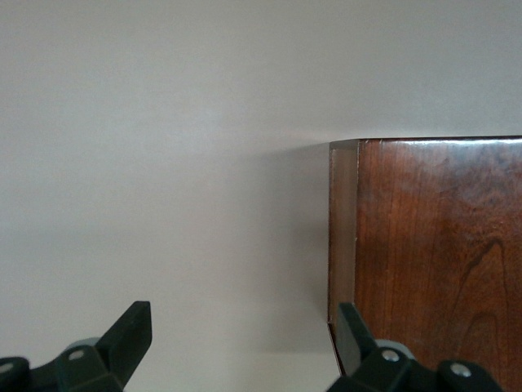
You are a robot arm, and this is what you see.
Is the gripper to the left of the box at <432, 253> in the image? Yes
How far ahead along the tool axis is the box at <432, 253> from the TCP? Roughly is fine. 8 in forward.
